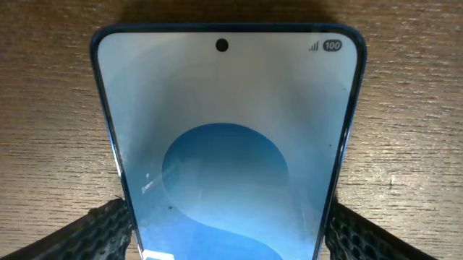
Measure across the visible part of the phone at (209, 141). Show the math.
True size ≈ 7.5 cm
Edge pixels: (111, 141), (346, 141)
Size in the image = 346 - 111 = 235 px
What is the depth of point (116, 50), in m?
0.064
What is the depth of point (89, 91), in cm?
8.1
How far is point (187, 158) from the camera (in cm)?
7.7
